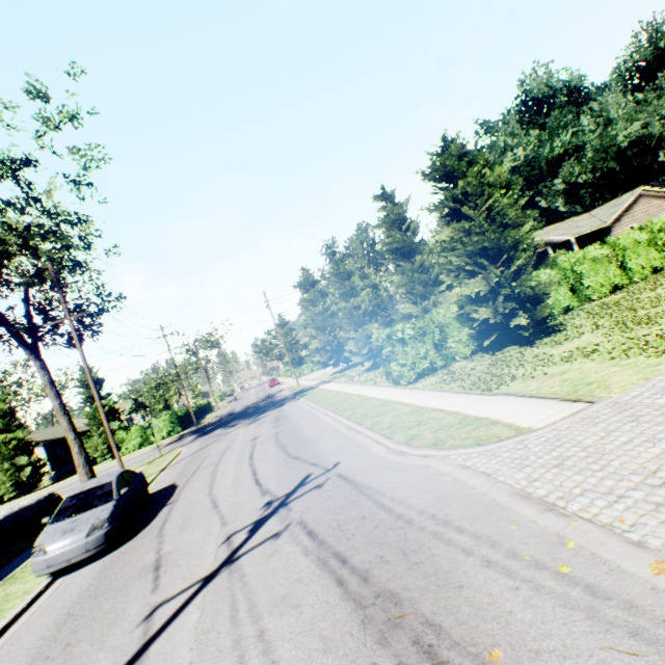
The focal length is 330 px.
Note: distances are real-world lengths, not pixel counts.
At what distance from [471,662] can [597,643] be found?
3.27 ft

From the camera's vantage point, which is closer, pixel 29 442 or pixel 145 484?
pixel 145 484

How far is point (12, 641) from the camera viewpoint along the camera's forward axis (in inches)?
242

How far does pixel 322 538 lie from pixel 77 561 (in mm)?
7147

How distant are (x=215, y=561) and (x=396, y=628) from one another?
4.13 meters

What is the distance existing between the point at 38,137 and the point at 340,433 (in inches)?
749

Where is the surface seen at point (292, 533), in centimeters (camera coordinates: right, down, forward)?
(-73, 369, 610)

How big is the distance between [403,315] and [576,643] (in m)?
21.3

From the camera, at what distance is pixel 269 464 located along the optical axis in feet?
36.7

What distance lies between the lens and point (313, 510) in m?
6.70

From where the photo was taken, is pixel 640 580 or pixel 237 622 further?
pixel 237 622

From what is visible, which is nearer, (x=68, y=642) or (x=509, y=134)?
(x=68, y=642)

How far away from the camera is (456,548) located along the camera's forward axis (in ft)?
13.7

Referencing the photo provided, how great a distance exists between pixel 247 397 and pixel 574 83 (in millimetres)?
77225

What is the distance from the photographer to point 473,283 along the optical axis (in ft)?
46.5

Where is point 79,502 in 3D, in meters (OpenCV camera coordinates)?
(-7.41, 4.98, 9.74)

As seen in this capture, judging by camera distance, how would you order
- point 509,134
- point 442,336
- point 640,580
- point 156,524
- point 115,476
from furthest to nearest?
point 509,134 > point 442,336 > point 115,476 > point 156,524 > point 640,580

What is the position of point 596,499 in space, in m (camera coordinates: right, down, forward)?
(3.24, 2.05, 4.08)

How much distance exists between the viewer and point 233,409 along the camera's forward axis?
42.3 metres

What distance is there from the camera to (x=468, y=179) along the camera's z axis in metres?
14.0

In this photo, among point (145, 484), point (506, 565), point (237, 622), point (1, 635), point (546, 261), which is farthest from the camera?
point (546, 261)

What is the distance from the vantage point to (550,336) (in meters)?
14.3

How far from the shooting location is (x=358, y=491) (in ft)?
22.0
